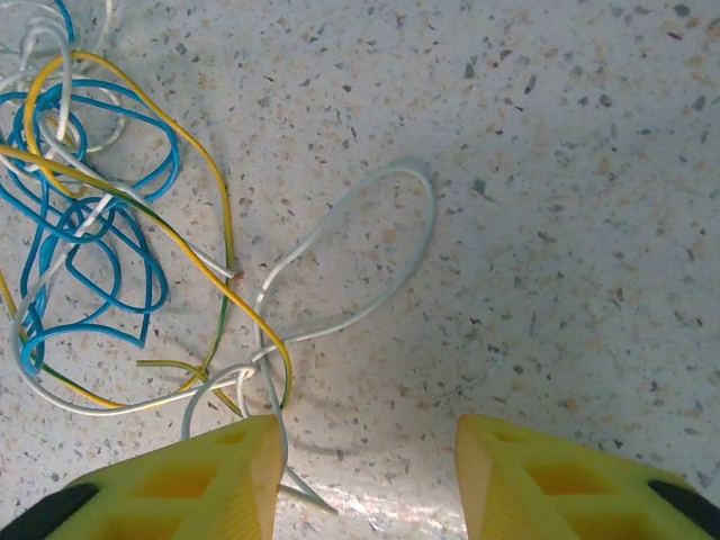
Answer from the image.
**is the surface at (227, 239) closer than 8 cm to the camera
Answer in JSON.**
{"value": false}

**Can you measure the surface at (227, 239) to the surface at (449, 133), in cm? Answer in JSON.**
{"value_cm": 7.3}

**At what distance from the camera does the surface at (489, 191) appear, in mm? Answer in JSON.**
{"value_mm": 113}

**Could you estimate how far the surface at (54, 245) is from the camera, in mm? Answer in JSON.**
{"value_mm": 160}

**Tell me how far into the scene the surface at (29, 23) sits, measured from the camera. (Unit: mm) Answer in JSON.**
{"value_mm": 174}

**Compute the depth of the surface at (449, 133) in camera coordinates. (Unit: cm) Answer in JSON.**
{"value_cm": 11.7}

